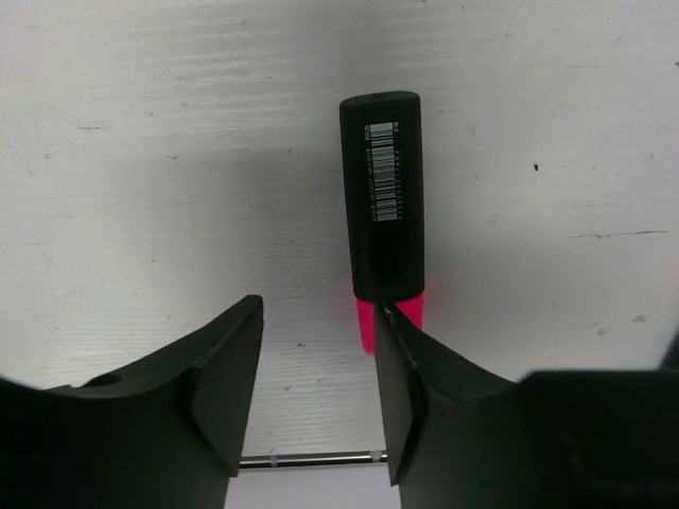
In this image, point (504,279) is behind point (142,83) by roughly 5.0 centimetres.
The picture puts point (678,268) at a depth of 17.3 centimetres.
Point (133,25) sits 11.5 centimetres from the camera.
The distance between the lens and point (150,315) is 18.1 centimetres.
